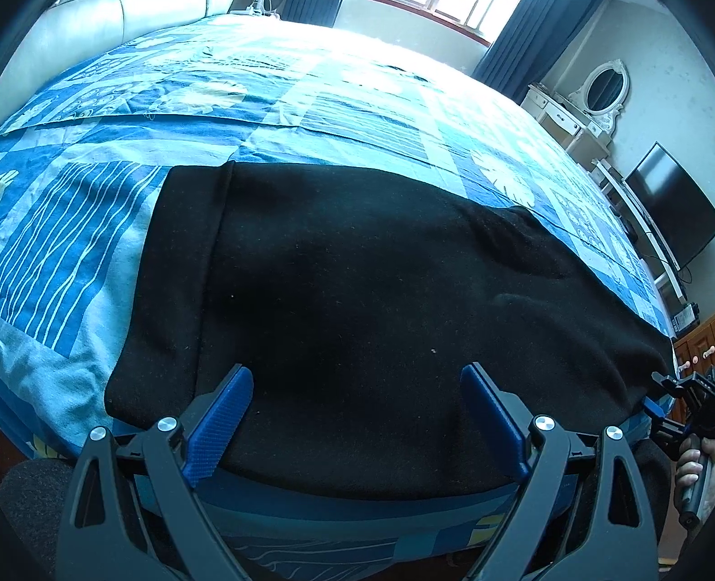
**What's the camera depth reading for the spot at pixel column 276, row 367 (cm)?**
11.0 centimetres

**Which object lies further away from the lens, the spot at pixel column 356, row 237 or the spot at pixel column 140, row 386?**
the spot at pixel column 356, row 237

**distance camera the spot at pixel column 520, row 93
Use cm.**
211.0 centimetres

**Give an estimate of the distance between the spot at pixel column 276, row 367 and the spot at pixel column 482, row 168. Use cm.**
35.1 centimetres

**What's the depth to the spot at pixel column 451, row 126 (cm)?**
39.4 centimetres

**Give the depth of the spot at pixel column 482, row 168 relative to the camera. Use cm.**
32.2 centimetres

